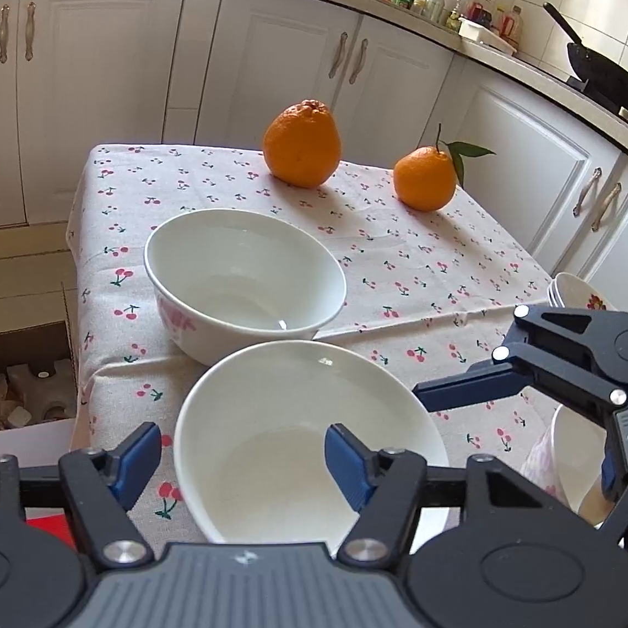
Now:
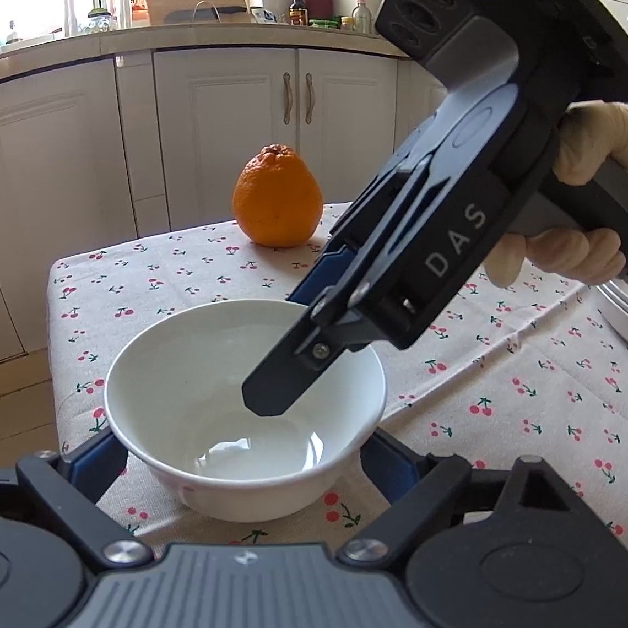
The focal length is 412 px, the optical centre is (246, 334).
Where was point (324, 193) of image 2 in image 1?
[343, 152]
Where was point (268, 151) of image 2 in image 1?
[307, 104]
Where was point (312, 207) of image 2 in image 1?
[329, 160]
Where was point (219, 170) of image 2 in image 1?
[255, 101]
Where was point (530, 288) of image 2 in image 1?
[493, 286]
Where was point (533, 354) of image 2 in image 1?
[474, 333]
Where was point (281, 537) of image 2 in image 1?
hidden
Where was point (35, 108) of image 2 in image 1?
[100, 2]
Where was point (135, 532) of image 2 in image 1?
[133, 362]
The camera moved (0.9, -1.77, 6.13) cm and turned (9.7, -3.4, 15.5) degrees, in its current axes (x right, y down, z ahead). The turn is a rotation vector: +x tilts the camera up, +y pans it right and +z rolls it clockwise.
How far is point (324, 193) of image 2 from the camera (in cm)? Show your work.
Match in image 1: (343, 152)
Lens distortion: too large to triangulate
Depth ≈ 116.7 cm
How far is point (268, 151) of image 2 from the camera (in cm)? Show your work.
Match in image 1: (307, 104)
Lens distortion: too large to triangulate
Depth ≈ 33.5 cm
